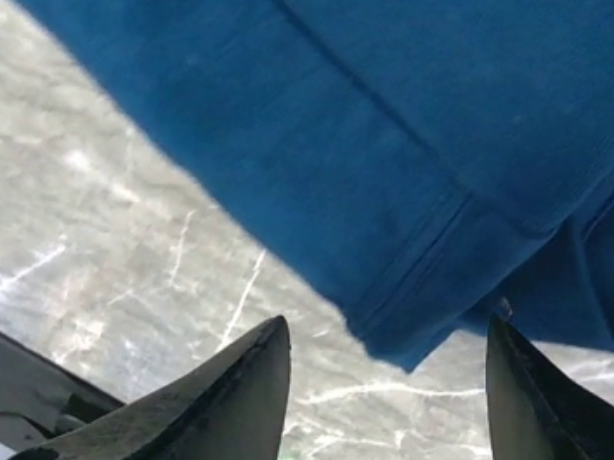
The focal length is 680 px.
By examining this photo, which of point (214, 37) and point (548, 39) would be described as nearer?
point (548, 39)

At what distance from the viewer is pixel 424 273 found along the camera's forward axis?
0.478ft

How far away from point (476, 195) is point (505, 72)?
2.6 cm

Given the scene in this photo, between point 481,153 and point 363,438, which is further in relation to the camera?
point 363,438

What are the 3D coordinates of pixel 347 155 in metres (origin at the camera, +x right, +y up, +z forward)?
(0.009, 0.015, 0.139)

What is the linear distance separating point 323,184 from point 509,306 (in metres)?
0.05

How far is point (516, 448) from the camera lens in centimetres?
9.8

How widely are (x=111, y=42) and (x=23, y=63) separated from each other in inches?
1.95

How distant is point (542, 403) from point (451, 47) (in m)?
0.06

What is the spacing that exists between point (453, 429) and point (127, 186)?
0.404 ft

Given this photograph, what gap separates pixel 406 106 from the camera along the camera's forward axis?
12.7 cm

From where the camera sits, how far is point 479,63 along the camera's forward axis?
0.380 feet

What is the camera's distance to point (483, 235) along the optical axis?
0.441 feet

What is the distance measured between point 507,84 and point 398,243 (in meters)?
0.04

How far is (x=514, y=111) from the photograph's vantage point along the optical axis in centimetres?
11.8

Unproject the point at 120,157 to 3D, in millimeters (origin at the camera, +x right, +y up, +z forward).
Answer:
(-48, 19, 190)

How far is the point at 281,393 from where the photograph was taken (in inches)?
5.61

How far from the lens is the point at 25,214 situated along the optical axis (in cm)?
22.8

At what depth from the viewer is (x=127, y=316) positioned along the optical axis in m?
0.25

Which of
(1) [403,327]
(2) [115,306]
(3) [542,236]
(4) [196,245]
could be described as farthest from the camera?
(2) [115,306]

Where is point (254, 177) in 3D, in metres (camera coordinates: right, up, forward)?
(-0.011, 0.011, 0.151)

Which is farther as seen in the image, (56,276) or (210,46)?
(56,276)

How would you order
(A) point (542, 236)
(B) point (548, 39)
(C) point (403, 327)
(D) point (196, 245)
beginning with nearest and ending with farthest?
(B) point (548, 39)
(A) point (542, 236)
(C) point (403, 327)
(D) point (196, 245)
